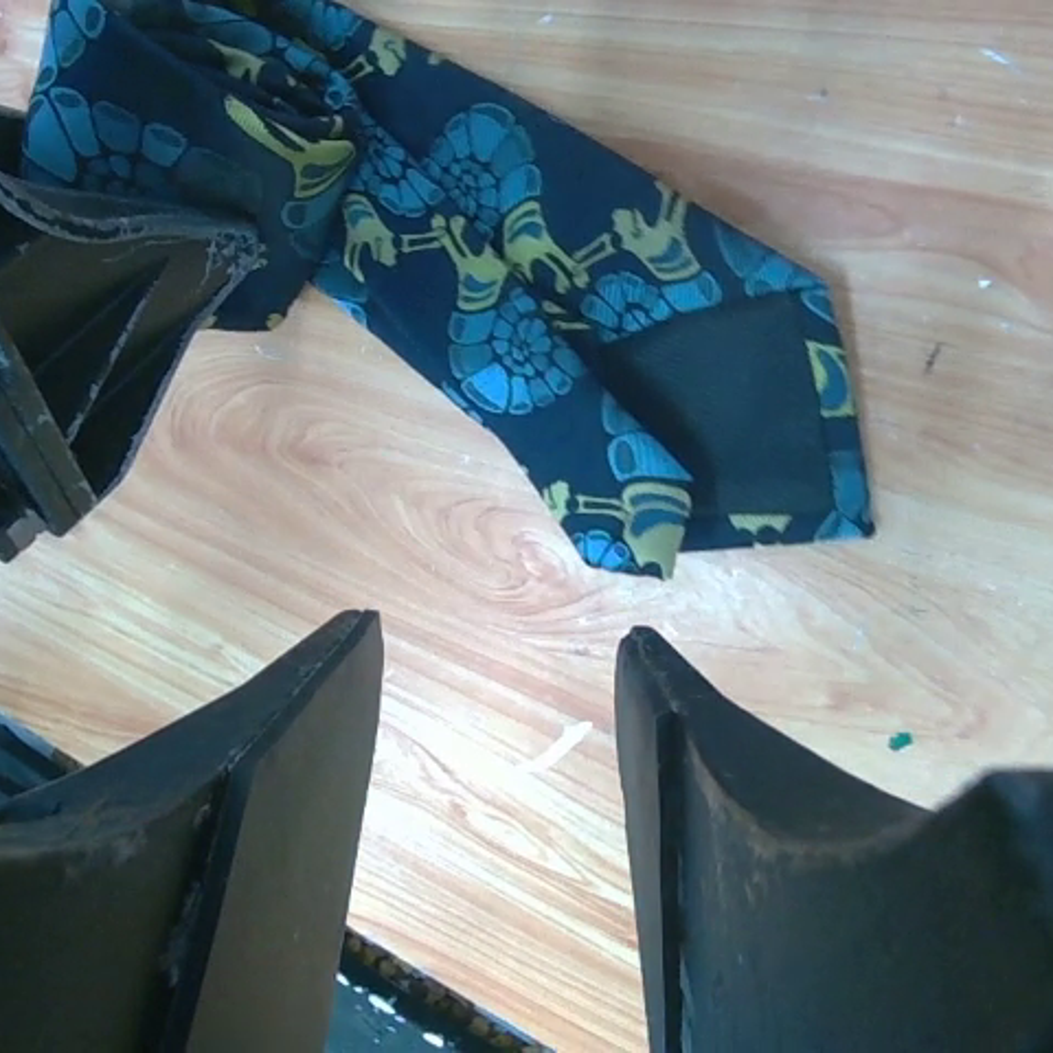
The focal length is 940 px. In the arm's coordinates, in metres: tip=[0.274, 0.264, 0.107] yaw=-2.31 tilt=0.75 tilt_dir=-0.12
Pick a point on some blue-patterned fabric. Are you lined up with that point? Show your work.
Blue-patterned fabric: at (490, 240)
Going straight down, the gripper lands at: (665, 518)
Error right in the image ≈ -0.050 m
Error up in the image ≈ 0.060 m
Image right, in the arm's axes = (cos(yaw), sin(yaw)) = (cos(-2.31), sin(-2.31)) = (-0.674, -0.739)
Image up, in the arm's axes = (-sin(yaw), cos(yaw)) = (0.739, -0.674)
Move = error right × image right + error up × image up = -0.050 × (-0.674, -0.739) + 0.060 × (0.739, -0.674) = (0.078, -0.003) m
New position = tip + move = (0.274, 0.264) + (0.078, -0.003) = (0.352, 0.261) m
Length of the move = √(0.078² + (-0.003)²) = 0.078 m
Lined up (within 0.02 m)? 0.078 ≥ 0.02, so no
